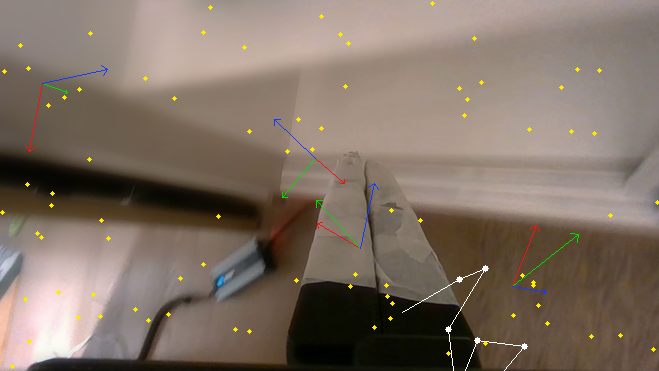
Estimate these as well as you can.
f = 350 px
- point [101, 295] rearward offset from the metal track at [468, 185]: 83.5 cm
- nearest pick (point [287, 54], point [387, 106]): point [287, 54]
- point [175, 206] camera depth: 88.9 cm
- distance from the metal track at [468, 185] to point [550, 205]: 14.6 cm
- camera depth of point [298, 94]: 97.3 cm
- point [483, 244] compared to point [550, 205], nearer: point [550, 205]
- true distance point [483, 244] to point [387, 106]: 37.8 cm
